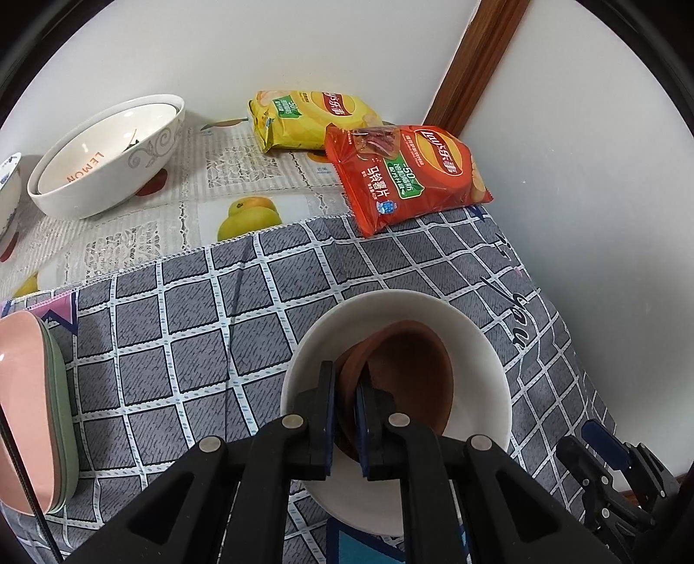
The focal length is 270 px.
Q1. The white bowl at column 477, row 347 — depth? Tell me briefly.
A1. The white bowl at column 477, row 347 sits 13.8 cm from the camera.

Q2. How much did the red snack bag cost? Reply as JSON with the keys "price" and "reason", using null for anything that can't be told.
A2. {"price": null, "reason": "The photo does not show what the red snack bag cost."}

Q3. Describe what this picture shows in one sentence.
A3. A black gripper reaches toward a brown bowl tilted inside a white dish on a table with a grey checked cloth, with snack bags, white bowls and pastel plates around it.

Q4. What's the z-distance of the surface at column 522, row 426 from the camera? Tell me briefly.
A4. In this image, the depth of the surface at column 522, row 426 is roughly 17.3 cm.

